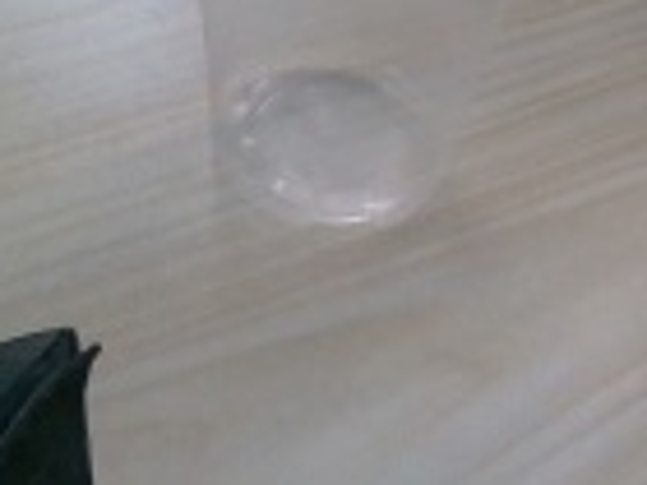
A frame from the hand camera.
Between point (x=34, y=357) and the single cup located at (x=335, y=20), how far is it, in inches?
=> 3.3 inches
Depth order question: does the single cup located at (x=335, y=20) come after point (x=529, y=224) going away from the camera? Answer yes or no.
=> no
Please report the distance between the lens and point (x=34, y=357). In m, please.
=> 0.090 meters
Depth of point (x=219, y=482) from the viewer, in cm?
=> 16.5 centimeters
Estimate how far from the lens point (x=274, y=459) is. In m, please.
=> 0.168 meters
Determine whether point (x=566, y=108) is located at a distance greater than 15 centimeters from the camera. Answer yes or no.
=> yes
